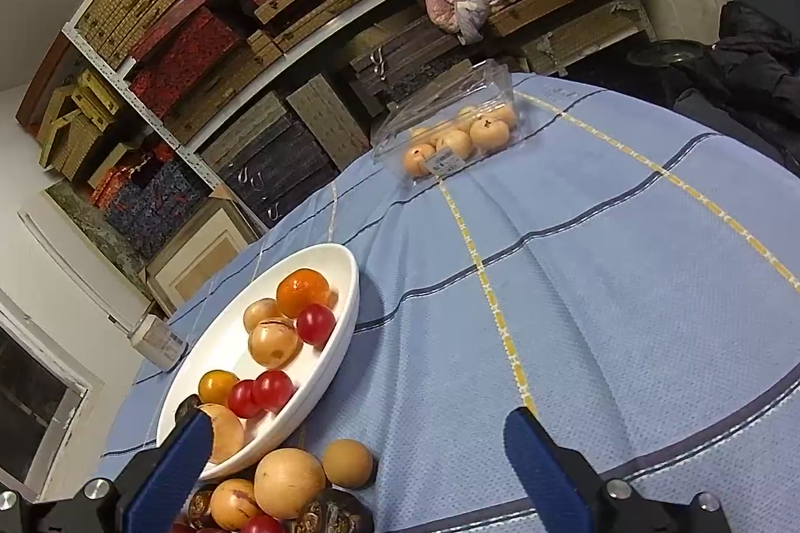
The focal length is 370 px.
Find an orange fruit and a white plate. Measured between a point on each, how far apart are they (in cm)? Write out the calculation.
Orange fruit: pixel (304, 287), depth: about 30.4 cm
White plate: pixel (221, 347), depth: about 40.5 cm
Offset across the image: about 12.9 cm
Depth offset = 40.5 - 30.4 = 10.1 cm
Total distance = sqrt(offset across the image^2 + depth offset^2) = sqrt(12.9^2 + 10.1^2) = 16.4 cm
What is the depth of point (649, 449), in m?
0.10
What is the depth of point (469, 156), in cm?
35.5
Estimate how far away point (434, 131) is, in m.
0.39
